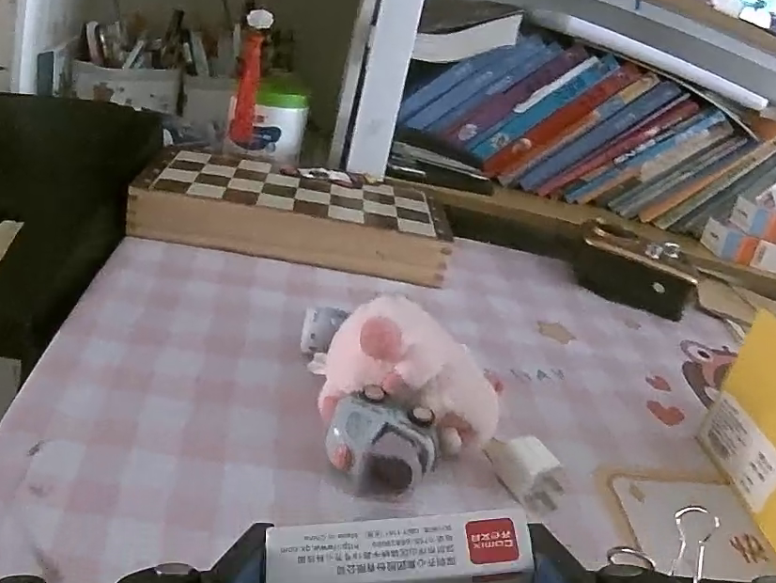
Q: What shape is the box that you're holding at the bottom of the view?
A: A long rectangular block
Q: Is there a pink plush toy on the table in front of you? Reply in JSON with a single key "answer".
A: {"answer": "yes"}
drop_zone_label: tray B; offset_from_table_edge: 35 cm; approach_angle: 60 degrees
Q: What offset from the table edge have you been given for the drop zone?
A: 35 cm
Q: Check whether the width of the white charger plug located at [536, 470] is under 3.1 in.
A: Yes
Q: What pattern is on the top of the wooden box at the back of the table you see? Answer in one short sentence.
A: It has a checkerboard pattern of dark and light squares.
